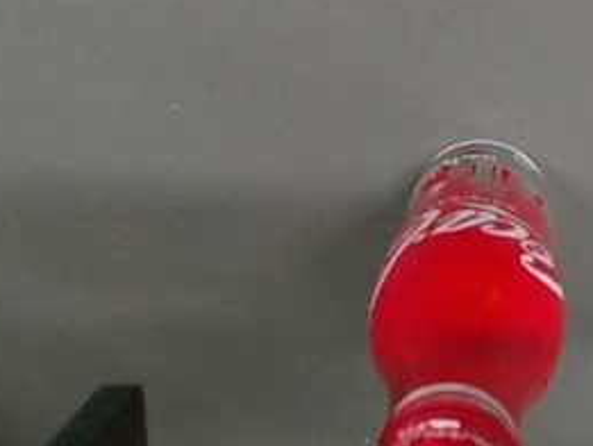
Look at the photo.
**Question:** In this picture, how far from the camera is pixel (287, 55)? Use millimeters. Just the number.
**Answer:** 331

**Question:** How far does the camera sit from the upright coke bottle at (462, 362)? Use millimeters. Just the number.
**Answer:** 191

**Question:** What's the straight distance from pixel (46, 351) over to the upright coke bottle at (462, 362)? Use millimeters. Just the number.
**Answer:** 240

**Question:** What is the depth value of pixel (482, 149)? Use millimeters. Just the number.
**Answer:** 322

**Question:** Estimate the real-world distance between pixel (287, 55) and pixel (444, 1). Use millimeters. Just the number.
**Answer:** 63

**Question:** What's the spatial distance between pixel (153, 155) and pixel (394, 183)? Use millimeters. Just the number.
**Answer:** 94

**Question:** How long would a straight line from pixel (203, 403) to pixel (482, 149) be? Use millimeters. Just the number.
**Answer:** 156

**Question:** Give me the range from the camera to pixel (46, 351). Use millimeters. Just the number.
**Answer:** 388

